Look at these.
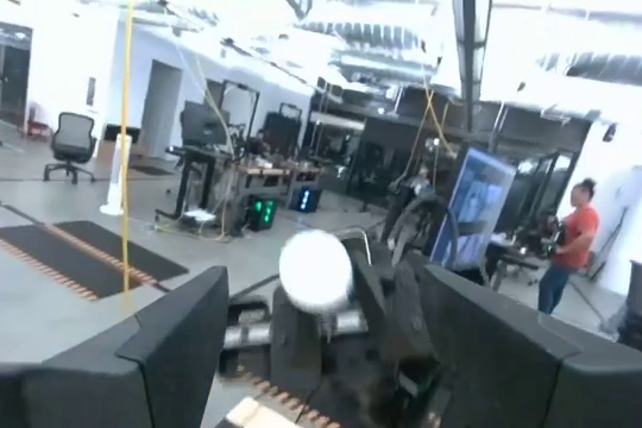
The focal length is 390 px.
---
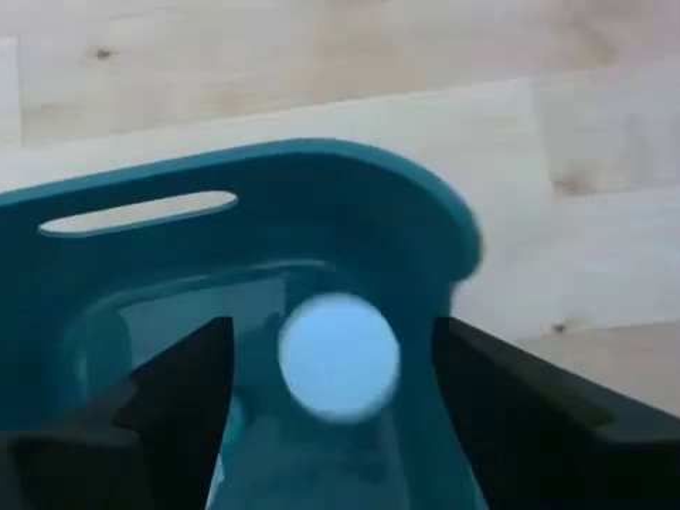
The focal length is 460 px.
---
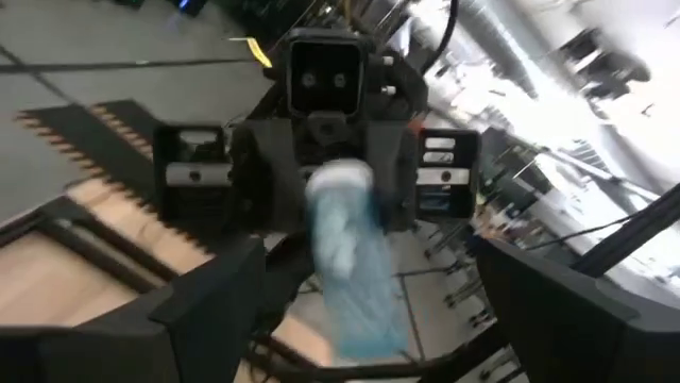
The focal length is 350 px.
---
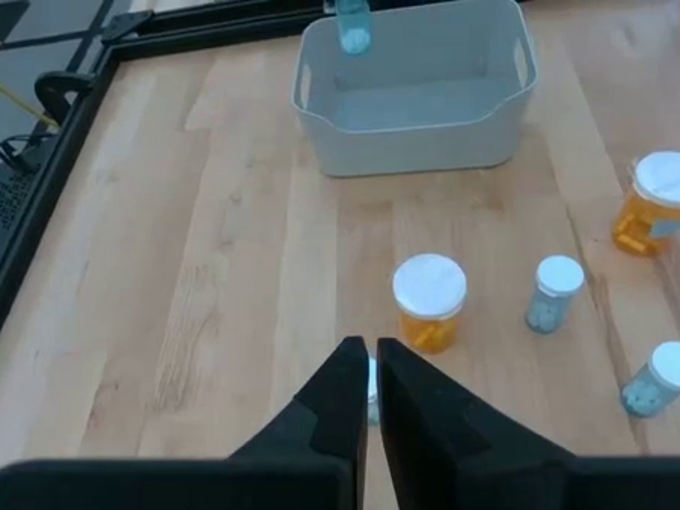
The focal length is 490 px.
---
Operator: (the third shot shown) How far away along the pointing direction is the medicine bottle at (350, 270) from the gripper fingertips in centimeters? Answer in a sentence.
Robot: In the gripper's forward direction, the gap from the tips to the medicine bottle at (350, 270) measures 0.9 centimetres.
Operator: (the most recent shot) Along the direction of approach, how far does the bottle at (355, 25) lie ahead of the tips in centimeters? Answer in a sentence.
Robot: In the gripper's forward direction, the gap from the tips to the bottle at (355, 25) measures 27.1 centimetres.
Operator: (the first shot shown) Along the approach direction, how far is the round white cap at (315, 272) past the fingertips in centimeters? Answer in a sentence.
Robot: Looking down the gripper's axis, the fingertips are behind the round white cap at (315, 272) by 2.6 centimetres.
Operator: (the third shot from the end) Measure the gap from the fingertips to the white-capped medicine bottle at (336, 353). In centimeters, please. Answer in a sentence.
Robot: The distance from the fingertips to the white-capped medicine bottle at (336, 353) is 1.0 centimetres.
